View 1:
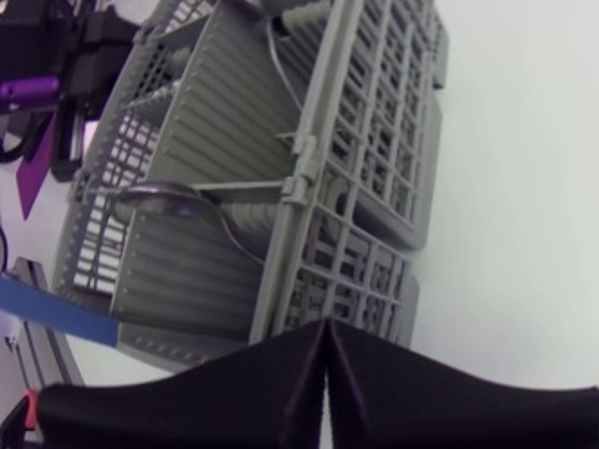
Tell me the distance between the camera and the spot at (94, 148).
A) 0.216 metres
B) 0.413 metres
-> A
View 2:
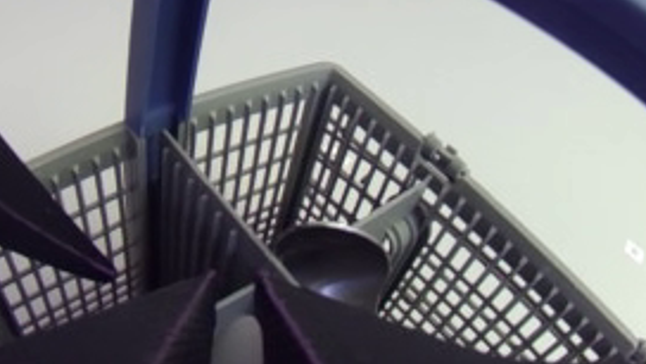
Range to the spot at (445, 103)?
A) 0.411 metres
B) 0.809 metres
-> A
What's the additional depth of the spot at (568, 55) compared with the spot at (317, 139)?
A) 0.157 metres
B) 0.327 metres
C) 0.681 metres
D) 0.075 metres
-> B
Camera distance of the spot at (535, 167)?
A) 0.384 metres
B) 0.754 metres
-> A
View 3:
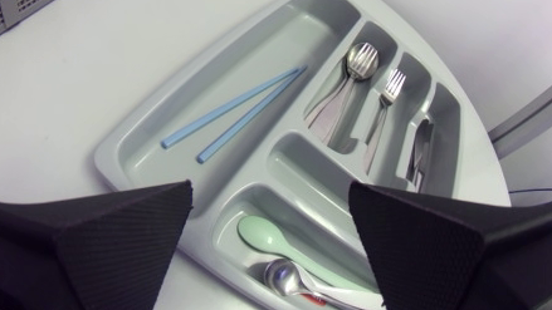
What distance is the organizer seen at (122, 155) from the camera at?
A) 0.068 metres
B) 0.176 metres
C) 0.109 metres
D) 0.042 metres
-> B
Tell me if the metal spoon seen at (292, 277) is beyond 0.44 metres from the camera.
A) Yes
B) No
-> B
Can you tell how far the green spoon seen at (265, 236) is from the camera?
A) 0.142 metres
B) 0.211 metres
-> B
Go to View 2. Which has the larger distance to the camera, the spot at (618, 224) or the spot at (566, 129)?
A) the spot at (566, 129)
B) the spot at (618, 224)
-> A
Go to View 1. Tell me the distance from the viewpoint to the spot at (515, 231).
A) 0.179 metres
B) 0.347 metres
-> A
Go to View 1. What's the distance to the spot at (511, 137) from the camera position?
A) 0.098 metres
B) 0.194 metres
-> B
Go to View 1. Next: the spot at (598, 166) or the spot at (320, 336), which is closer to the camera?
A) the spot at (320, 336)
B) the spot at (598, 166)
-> A
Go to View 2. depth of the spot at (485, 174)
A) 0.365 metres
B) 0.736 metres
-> A
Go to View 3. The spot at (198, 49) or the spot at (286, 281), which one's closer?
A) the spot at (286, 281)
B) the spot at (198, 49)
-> A
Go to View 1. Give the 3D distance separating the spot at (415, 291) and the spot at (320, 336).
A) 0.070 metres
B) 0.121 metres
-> B
